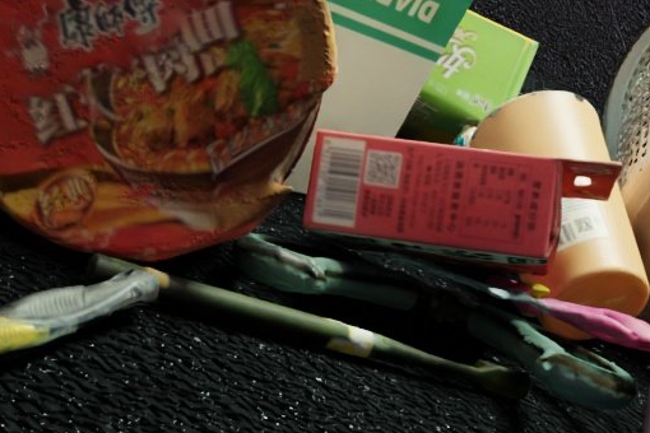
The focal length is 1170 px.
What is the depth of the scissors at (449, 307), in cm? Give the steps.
Edge pixels: (235, 240), (635, 393)
Physical size parallel to the image plane ~ 17.8 cm
Size in pixels = sqrt((635 - 235)**2 + (393 - 240)**2) = 428 px
Distance = focal length * physical size / size in pixels = 1170 * 17.8 / 428 = 48.7 cm
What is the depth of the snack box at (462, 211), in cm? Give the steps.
Edge pixels: (311, 163), (609, 195)
Physical size parallel to the image plane ~ 13.4 cm
Size in pixels = sqrt((609 - 311)**2 + (195 - 163)**2) = 300 px
Distance = focal length * physical size / size in pixels = 1170 * 13.4 / 300 = 52.3 cm
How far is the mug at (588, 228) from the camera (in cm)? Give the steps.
Edge pixels: (533, 91), (626, 313)
Physical size parallel to the image plane ~ 12.9 cm
Size in pixels = sqrt((626 - 533)**2 + (313 - 91)**2) = 241 px
Distance = focal length * physical size / size in pixels = 1170 * 12.9 / 241 = 62.6 cm
